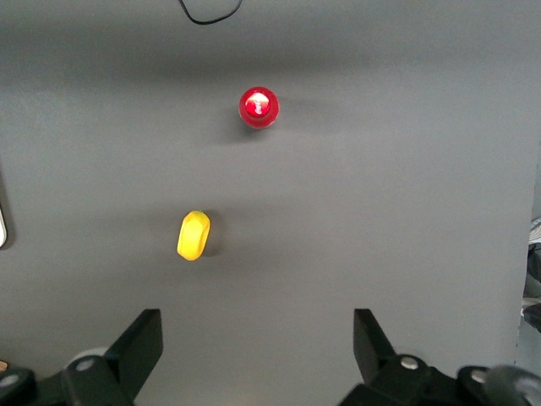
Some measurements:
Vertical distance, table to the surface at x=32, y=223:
0.0 cm.
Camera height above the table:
53.8 cm.
